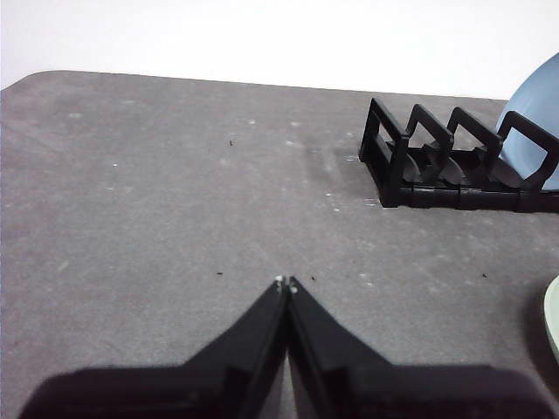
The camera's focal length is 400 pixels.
What distance separates the plate rack near [419, 157] from the camera?
0.48 metres
How far back from the lens is the surface at [84, 247]?
0.31 metres
Is the surface at [49, 213] more in the foreground than the surface at [139, 147]? Yes or no?
Yes
Compared with the surface at [129, 92], is the surface at [503, 272] farther from the camera? Yes or no?
No
How far away does the surface at [527, 343] sit from the point where this was shot?
0.28 metres
For this image, determine the depth of the surface at [270, 275].
0.31 metres
